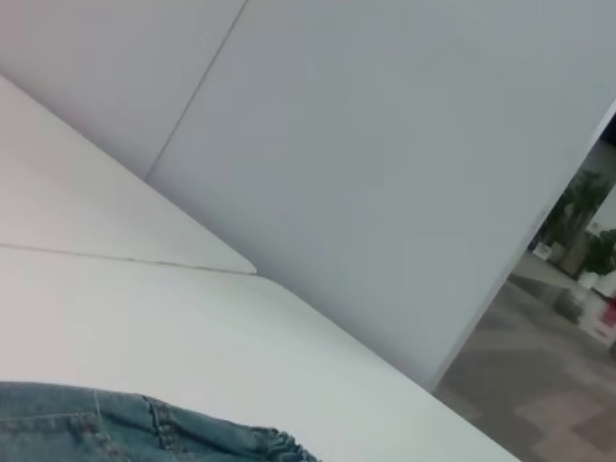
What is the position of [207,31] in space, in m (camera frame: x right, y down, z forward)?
(-0.104, -0.210, 1.054)

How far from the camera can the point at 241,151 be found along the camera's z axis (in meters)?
1.02

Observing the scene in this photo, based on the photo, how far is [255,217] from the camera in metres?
1.01

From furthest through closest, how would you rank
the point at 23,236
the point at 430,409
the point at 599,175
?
the point at 599,175 > the point at 430,409 > the point at 23,236

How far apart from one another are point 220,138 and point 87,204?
0.738 ft

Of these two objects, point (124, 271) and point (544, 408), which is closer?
point (124, 271)

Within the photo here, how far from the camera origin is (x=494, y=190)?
35.49 inches

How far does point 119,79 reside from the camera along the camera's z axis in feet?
3.61

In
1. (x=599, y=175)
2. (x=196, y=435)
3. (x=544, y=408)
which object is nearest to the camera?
(x=196, y=435)

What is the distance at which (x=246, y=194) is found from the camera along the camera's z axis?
1018mm

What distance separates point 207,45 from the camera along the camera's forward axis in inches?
41.46

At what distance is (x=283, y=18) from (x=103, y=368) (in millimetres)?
553

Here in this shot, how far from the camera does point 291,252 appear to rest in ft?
3.24

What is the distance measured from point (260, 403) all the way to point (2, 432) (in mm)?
234

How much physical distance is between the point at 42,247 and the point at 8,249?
0.130 feet

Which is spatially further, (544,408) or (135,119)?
(544,408)

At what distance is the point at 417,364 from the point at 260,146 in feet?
0.92

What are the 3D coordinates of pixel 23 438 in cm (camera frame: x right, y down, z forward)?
(-12.2, 9.0, 43.0)

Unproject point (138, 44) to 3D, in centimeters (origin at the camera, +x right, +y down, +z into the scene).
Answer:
(-18.2, -20.2, 109.2)

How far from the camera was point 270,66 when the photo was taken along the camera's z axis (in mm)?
1017

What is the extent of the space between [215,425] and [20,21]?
30.48 inches

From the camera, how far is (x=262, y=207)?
1008 millimetres
